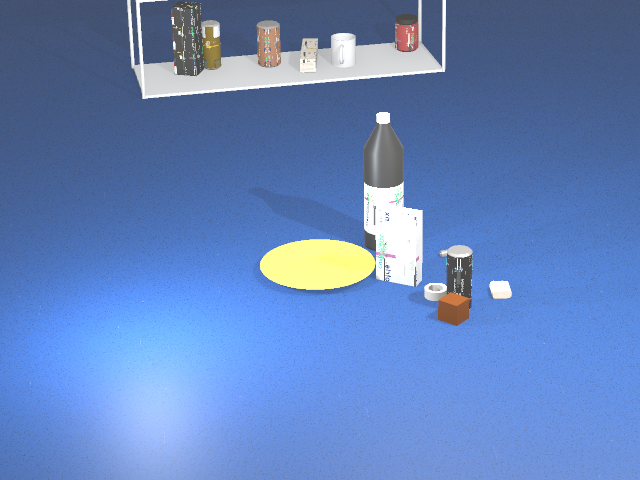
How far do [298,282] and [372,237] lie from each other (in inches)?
9.25

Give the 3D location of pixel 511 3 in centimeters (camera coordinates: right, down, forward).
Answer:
(60.8, -75.0, 555.9)

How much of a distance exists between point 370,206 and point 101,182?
77.8 centimetres

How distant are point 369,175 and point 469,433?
2.721ft

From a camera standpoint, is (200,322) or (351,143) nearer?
(200,322)

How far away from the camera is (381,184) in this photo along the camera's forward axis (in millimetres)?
3846

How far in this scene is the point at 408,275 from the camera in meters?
3.749

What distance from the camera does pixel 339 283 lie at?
3.749 meters

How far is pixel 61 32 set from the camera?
5.379m

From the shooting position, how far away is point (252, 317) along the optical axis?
3640mm

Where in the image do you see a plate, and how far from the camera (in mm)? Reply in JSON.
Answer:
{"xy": [317, 264], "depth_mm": 3854}

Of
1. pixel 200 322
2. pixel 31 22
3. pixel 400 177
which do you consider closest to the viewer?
pixel 200 322

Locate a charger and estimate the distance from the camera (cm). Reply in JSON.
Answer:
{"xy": [500, 289], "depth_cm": 369.2}

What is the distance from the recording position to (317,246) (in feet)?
12.856

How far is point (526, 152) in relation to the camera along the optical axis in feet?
14.530

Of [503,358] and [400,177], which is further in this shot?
[400,177]

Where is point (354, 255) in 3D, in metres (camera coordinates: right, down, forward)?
(0.076, 0.034, 3.875)

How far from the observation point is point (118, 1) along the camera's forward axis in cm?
565.8

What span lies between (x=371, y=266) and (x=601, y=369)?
621 millimetres
